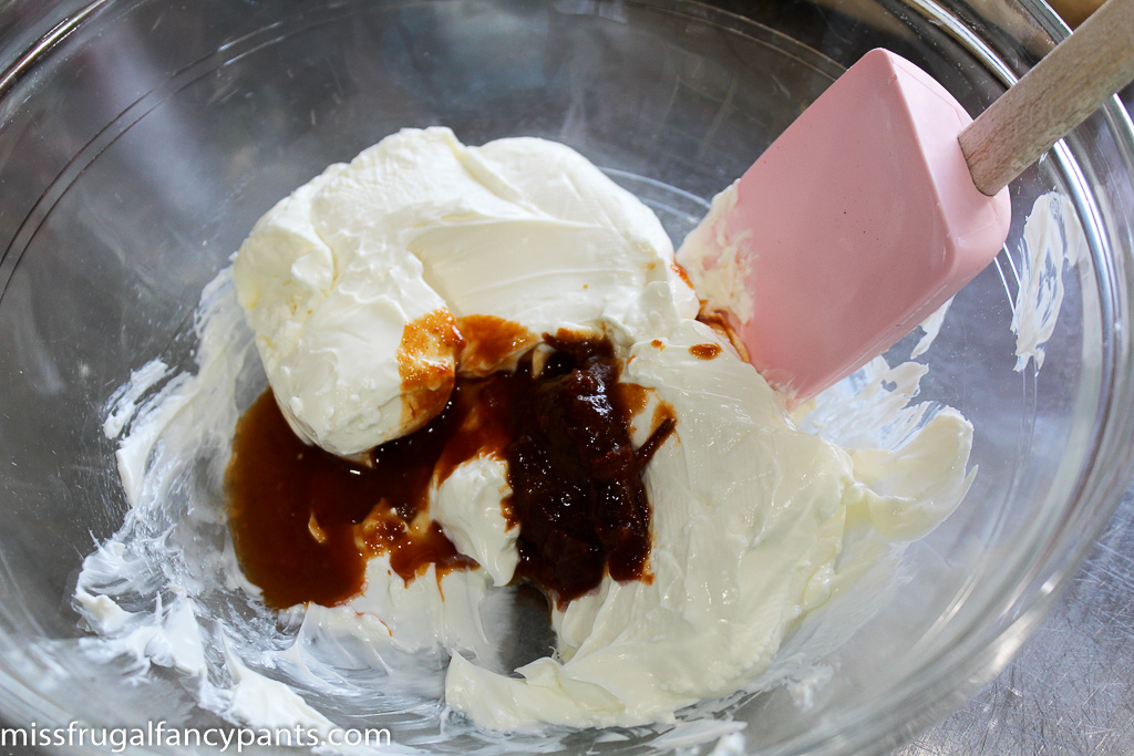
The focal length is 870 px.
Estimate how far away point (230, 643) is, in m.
0.190
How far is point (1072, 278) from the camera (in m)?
0.188
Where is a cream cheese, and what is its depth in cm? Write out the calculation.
Location: (348, 394)
Opposite edges: (110, 428), (960, 489)
Size in pixels = sqrt((960 - 110)**2 + (489 - 428)**2) = 852 px
Actual size ~ 19.0 cm
Depth = focal length * actual size / size in pixels = 870 * 19.0 / 852 = 19.4 cm
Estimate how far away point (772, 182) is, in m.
0.196
